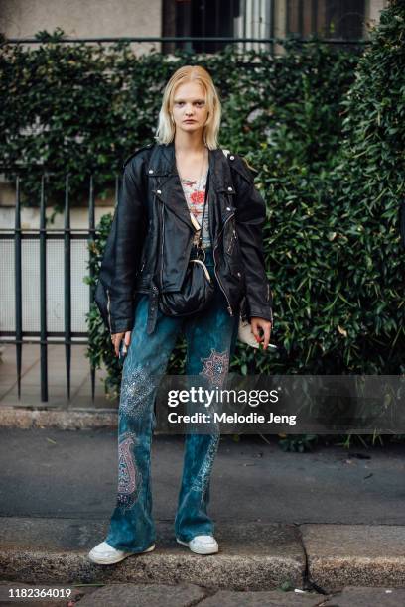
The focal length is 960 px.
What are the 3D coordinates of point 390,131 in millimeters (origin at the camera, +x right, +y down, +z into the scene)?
(1044, -956, 5344)

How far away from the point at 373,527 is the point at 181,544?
0.92 metres

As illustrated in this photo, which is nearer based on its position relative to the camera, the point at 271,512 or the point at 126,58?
the point at 271,512

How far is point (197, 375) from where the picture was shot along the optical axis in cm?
400

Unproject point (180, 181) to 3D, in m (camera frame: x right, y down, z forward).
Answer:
(-0.09, -0.50, 3.92)

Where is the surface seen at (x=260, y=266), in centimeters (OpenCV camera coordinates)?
(24, -16, 406)

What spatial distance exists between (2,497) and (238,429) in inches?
61.5

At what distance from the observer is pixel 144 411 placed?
389 cm

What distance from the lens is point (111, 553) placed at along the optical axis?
3975 mm

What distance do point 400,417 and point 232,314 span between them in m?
2.08

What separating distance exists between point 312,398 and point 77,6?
489 centimetres

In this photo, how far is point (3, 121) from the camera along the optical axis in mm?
8141

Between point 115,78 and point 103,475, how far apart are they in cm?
403

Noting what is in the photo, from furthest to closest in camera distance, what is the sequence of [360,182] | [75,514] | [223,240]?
1. [360,182]
2. [75,514]
3. [223,240]

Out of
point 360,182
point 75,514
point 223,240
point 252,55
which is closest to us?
point 223,240

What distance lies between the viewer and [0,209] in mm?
8680

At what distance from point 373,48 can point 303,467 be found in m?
2.46

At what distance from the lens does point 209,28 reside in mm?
8938

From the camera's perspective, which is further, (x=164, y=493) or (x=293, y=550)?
(x=164, y=493)

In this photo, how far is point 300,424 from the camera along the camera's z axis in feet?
18.5

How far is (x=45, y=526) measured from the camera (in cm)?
441

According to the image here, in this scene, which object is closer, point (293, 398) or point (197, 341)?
point (197, 341)

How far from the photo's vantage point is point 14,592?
3.93 meters
